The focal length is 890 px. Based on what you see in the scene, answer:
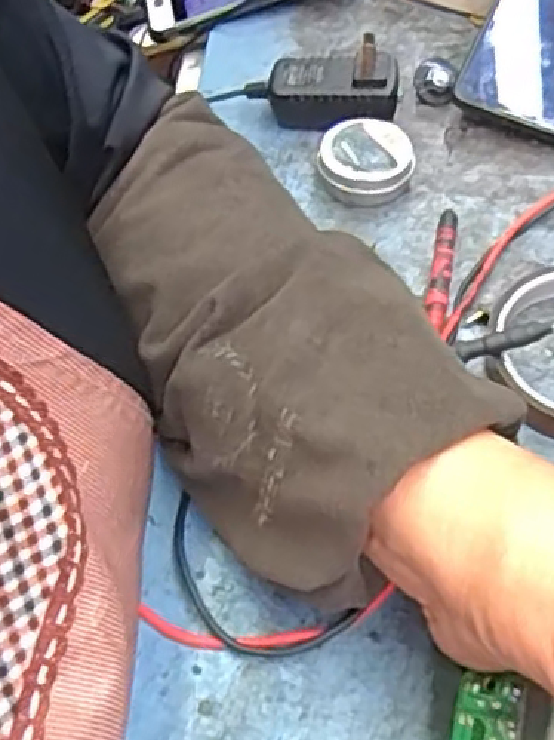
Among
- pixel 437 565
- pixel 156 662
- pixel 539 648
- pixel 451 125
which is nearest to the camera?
pixel 539 648

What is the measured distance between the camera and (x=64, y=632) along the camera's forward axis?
268 millimetres

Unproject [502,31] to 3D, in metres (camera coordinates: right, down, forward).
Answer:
(0.266, -0.397, 0.982)

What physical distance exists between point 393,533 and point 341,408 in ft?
0.13

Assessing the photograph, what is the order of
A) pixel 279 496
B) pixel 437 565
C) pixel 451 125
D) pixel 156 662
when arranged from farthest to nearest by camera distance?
1. pixel 451 125
2. pixel 156 662
3. pixel 279 496
4. pixel 437 565

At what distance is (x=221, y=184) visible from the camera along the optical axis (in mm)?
342

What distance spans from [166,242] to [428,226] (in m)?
0.17

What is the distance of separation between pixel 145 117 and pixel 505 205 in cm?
20.2

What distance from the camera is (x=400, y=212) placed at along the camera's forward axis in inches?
18.11

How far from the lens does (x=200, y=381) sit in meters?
0.31

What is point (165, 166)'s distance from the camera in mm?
345

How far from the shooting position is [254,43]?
1.869 feet

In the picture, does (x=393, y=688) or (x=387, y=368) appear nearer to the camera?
(x=387, y=368)

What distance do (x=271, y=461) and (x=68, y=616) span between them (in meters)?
0.07

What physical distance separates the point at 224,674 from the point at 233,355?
0.11 m

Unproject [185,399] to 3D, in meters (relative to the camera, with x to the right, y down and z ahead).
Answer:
(-0.031, 0.009, 0.322)

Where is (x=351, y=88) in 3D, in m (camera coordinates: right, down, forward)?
(0.042, -0.157, 0.476)

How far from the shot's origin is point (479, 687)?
28.1 centimetres

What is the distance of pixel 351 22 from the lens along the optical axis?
57.0 cm

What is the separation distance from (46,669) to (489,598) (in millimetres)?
123

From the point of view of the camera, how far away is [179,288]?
32.8 cm

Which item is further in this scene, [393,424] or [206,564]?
[206,564]

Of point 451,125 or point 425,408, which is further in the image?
point 451,125
